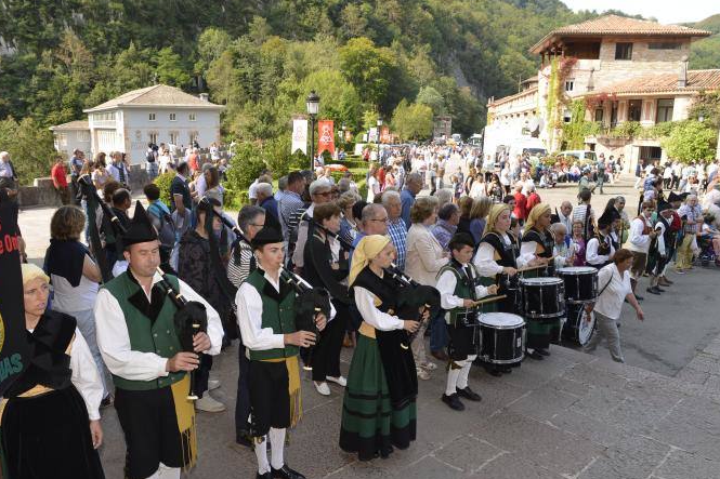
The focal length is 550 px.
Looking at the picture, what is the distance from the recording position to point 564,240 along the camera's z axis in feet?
27.6

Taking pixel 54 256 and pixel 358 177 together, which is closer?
pixel 54 256

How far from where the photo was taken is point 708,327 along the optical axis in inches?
377

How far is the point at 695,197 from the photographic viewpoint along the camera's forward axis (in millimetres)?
12587

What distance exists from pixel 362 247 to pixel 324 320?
0.69 m

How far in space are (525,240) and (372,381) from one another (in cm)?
334

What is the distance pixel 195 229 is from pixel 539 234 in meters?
3.96

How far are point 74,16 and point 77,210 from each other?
8967 cm

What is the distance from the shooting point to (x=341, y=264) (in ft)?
18.1

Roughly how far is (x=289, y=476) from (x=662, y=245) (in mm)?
9630

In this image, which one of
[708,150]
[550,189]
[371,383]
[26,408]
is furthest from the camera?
[708,150]

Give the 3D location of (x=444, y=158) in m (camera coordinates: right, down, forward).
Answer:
(5.27, -5.07, 34.85)

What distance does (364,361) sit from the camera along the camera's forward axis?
4.05 metres

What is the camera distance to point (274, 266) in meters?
3.54

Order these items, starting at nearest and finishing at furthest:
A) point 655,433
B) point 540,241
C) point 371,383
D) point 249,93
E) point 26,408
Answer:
point 26,408, point 371,383, point 655,433, point 540,241, point 249,93

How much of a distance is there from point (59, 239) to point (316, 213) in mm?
2136

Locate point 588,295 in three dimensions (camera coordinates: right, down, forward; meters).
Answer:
(2.89, 0.72, 7.05)

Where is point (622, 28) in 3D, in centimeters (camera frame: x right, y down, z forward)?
(2039, -1643, 4394)

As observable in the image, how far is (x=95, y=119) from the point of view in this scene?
6201 cm

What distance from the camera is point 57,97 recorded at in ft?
228

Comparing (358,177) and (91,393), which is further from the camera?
(358,177)

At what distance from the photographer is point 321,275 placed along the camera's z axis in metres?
5.07

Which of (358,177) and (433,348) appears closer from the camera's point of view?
(433,348)
